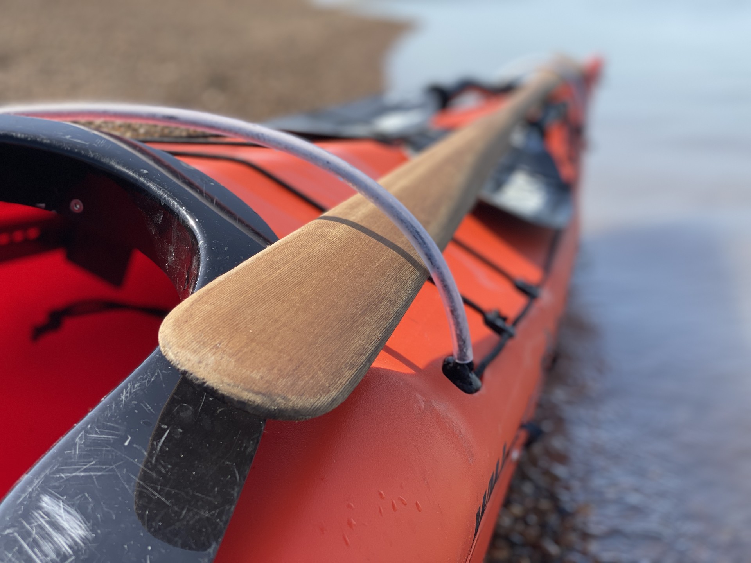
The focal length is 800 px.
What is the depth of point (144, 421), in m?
0.794
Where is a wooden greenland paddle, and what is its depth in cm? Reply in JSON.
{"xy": [333, 283], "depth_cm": 89.0}
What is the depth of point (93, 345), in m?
1.230
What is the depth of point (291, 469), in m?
0.855
